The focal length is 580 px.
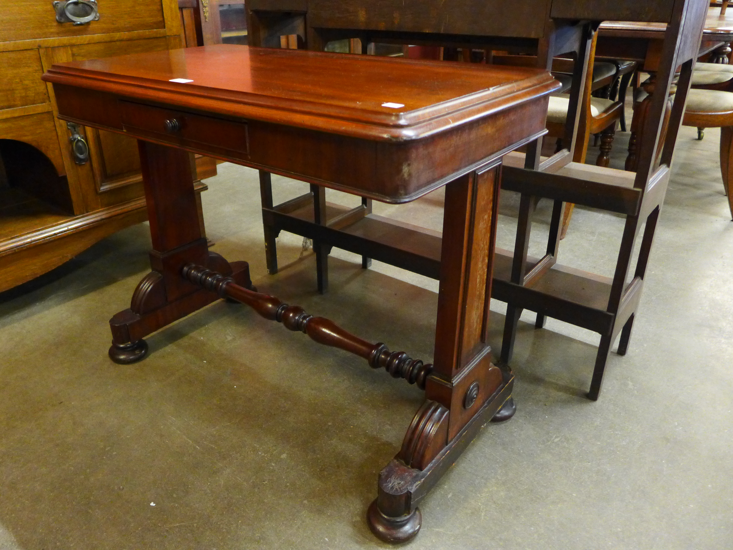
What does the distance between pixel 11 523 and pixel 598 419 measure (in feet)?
4.72

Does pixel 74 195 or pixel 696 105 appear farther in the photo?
pixel 696 105

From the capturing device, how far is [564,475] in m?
1.39

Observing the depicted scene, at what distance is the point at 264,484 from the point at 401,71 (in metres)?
0.98

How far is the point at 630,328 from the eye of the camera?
1802 millimetres

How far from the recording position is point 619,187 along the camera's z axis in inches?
56.5

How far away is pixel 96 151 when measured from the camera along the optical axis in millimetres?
2042

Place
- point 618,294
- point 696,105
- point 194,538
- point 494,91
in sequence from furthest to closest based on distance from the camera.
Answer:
point 696,105
point 618,294
point 194,538
point 494,91

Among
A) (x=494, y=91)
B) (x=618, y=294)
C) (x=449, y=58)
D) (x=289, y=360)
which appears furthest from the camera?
(x=449, y=58)

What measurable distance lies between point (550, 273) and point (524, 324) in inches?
12.4

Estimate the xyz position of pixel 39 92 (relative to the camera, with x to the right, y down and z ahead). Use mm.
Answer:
(-1048, -584, 1843)

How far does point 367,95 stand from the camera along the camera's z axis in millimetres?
1000

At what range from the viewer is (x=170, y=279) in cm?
184

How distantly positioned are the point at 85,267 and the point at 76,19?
0.97 m

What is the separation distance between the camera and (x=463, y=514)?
128 centimetres

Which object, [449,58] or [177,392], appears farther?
[449,58]

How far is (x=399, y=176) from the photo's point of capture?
870mm

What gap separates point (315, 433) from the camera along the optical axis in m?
1.51

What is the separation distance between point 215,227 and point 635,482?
2055mm

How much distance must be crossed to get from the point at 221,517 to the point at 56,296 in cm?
131

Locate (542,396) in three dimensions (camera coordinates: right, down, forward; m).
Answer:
(0.50, 0.34, 1.66)

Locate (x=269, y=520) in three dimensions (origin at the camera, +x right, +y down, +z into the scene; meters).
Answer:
(-0.21, 0.53, 1.26)
